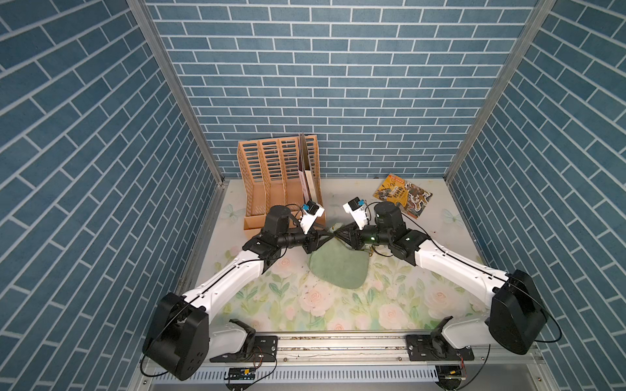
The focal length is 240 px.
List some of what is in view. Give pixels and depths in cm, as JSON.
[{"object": "small connector module", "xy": [445, 371], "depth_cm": 73.1}, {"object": "green circuit board", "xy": [234, 372], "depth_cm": 73.1}, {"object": "aluminium base rail", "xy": [302, 350], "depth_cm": 76.2}]
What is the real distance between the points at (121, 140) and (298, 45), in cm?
60.7
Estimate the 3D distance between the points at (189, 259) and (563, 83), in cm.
139.8
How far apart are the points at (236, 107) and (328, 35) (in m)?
0.440
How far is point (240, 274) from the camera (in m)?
0.522
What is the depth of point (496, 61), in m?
0.840
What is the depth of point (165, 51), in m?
0.806
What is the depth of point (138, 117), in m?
0.723
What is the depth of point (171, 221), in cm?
88.5
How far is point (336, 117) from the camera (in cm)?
100.9
